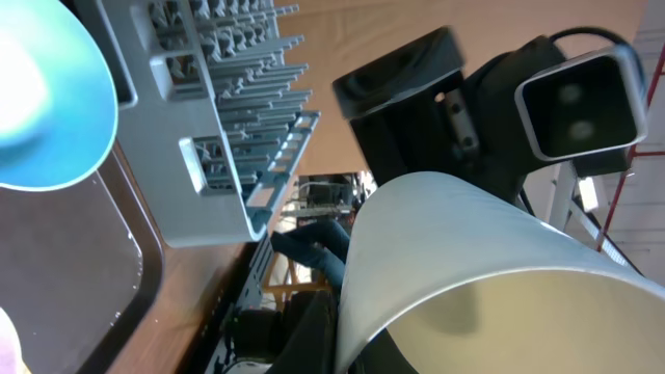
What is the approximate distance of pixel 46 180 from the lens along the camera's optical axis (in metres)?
0.20

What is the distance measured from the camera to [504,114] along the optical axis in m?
0.18

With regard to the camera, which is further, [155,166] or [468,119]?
[155,166]

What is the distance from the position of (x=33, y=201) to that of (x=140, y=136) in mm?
98

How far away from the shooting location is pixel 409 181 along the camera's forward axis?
0.442ft

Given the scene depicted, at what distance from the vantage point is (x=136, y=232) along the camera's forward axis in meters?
0.32

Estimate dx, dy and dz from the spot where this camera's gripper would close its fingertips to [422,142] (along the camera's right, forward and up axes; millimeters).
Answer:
(50, 95, 59)

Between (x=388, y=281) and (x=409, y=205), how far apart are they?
39 millimetres

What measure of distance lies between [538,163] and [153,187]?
32.8cm

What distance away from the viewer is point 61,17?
21.1 centimetres

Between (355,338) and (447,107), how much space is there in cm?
14.9

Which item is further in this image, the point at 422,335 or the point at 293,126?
the point at 293,126

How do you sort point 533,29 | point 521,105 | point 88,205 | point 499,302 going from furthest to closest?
point 533,29 → point 88,205 → point 521,105 → point 499,302

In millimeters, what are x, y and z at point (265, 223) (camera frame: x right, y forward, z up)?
(-80, 390, -42)

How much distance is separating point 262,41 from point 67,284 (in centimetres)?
48.0

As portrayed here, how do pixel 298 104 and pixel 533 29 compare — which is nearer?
pixel 298 104

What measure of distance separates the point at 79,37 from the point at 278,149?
1.010 ft

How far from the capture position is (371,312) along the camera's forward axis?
7.0cm

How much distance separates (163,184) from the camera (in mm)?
331

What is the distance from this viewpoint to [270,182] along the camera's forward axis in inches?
17.90

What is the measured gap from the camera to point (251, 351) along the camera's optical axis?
0.43 meters

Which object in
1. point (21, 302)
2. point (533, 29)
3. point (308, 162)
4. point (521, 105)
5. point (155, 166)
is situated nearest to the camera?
point (521, 105)

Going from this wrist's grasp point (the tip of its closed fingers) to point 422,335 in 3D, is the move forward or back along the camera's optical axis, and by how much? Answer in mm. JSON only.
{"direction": "forward", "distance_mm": 36}

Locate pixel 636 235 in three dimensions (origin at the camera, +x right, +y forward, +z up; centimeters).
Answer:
(283.3, 313.7, -44.7)

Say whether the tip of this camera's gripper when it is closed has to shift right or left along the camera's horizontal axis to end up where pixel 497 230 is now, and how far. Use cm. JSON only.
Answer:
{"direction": "right", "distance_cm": 3.9}

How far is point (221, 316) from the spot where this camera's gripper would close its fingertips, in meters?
0.41

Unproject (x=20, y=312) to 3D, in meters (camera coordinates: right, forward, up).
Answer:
(-0.207, 0.220, -0.082)
